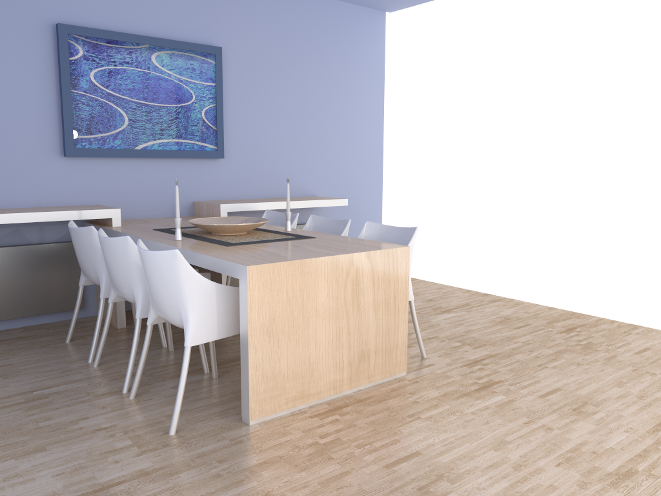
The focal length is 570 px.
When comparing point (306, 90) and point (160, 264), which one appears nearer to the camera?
point (160, 264)

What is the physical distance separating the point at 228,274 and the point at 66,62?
2.41 m

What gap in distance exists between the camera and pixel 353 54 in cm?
565

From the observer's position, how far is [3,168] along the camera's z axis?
387 centimetres

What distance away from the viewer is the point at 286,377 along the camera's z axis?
8.64 feet

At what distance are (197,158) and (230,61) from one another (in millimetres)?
879

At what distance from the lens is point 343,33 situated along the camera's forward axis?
18.2ft

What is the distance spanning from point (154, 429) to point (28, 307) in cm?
204

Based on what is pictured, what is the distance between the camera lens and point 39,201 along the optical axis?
13.2 feet

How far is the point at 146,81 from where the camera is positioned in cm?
434

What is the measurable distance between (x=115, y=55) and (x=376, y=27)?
2.72 metres

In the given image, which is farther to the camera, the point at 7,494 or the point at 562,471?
the point at 562,471

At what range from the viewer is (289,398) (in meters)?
2.66

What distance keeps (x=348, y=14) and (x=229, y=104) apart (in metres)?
1.63

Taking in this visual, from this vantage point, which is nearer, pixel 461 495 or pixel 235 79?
pixel 461 495

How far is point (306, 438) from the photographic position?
243 cm

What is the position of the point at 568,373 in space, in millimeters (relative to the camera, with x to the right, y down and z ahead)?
(1328, 701, 3196)

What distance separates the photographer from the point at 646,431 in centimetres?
250

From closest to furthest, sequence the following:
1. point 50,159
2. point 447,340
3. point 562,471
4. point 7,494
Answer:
point 7,494 < point 562,471 < point 447,340 < point 50,159

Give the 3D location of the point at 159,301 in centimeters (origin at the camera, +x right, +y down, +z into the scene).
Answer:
(-77, 24, 257)

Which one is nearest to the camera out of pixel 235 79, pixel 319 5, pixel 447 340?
pixel 447 340

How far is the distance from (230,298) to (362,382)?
855 millimetres

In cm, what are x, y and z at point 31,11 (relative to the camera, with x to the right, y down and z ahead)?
(-202, -159, 386)
